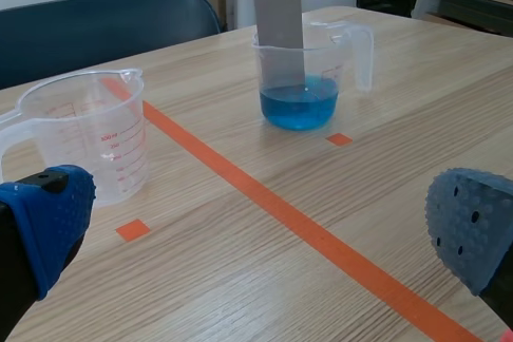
how long is the thing, the blue solution
In cm, please. Approximately 7.3cm
How far does the camera sit from the blue solution? In cm, please. Approximately 39.7cm
